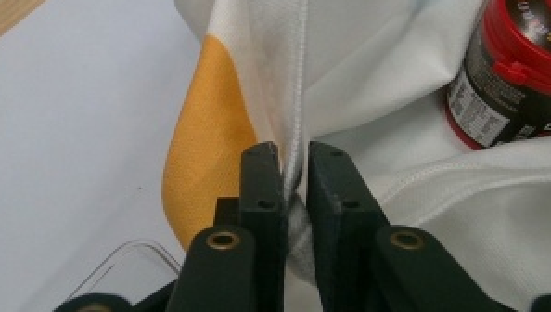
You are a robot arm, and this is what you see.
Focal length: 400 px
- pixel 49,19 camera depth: 28.2 cm
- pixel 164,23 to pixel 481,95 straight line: 19.9 cm
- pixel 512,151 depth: 17.8 cm
